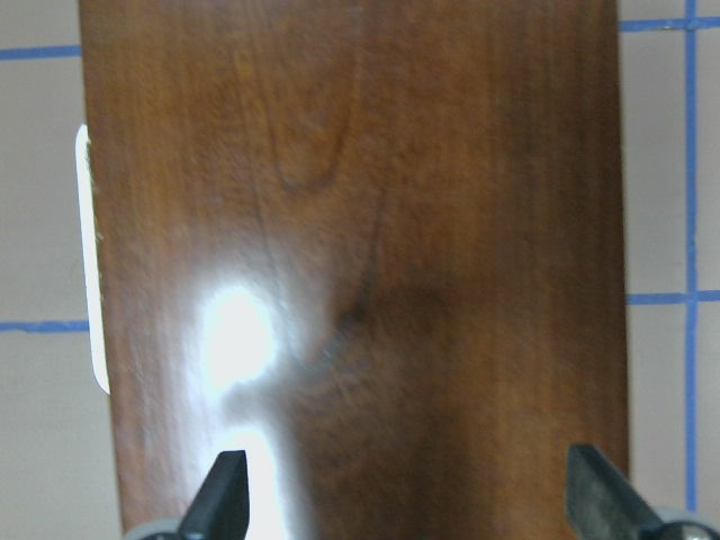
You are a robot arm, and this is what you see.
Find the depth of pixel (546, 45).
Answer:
24.8 centimetres
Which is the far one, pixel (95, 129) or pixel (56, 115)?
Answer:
pixel (56, 115)
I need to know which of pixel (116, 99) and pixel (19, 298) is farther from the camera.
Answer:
pixel (19, 298)
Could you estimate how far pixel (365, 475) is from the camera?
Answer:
26.3 centimetres
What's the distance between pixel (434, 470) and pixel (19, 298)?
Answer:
41.3 centimetres
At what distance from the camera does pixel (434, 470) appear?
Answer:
26.2 centimetres
